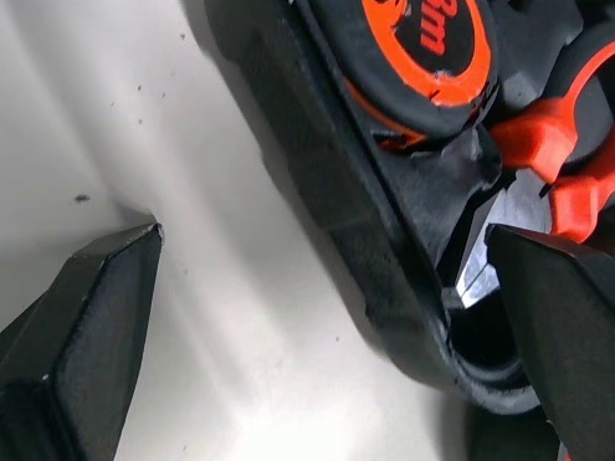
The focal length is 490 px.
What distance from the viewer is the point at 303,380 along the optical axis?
113 mm

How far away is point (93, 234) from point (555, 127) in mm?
123

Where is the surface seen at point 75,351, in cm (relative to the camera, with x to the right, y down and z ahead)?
(-3.0, 1.6, 6.3)

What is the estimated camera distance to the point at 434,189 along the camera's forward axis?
0.115 meters

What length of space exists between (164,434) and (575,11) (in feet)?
0.572

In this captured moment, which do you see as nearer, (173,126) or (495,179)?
(173,126)

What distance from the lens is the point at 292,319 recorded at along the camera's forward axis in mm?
113

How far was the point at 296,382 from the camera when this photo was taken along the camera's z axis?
11.2 cm

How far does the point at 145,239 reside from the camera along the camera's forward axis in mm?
93

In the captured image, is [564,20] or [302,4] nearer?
[302,4]

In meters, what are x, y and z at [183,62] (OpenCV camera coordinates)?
(-0.027, -0.036, 0.103)

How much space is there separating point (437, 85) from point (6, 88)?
0.283 ft

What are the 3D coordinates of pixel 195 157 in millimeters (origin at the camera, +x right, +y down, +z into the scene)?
(-24, -16, 104)

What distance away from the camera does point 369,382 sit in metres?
0.124

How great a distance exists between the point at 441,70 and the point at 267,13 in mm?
42

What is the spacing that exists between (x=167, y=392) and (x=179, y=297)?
0.019 meters

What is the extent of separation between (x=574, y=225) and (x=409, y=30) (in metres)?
0.082

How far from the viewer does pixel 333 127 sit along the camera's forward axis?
9.5 cm

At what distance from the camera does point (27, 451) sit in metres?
0.059

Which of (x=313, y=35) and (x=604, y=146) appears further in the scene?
(x=604, y=146)

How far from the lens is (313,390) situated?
0.376ft

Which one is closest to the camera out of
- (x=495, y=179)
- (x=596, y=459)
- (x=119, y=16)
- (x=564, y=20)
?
(x=596, y=459)

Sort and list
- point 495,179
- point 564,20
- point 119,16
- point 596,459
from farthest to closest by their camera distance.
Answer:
point 564,20 > point 495,179 > point 119,16 > point 596,459
